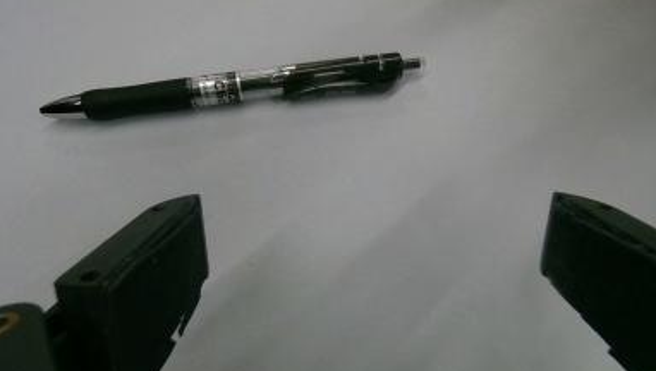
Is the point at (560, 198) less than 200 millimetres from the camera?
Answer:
Yes.
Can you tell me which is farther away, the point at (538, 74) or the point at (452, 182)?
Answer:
The point at (538, 74).
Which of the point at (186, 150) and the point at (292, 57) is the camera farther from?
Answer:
The point at (292, 57).
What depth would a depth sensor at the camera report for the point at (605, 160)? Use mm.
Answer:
147 millimetres.
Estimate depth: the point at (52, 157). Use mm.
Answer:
141 millimetres.
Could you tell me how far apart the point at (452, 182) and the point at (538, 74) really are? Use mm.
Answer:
74 millimetres.
